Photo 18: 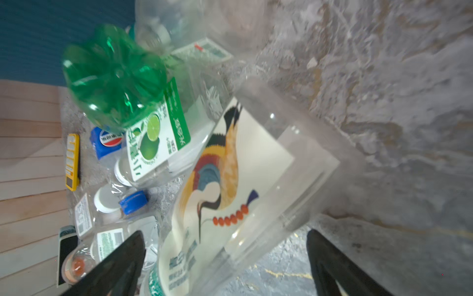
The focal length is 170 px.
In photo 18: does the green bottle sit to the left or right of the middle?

left

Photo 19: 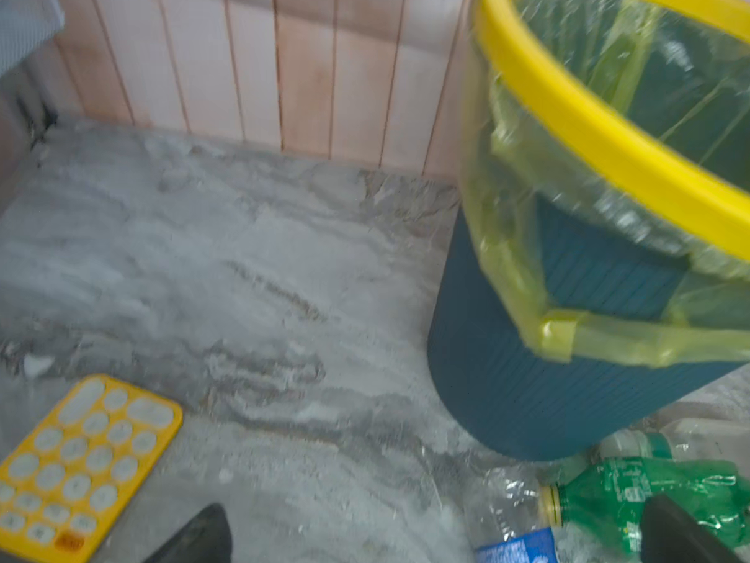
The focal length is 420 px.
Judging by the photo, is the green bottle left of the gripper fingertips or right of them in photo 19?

right

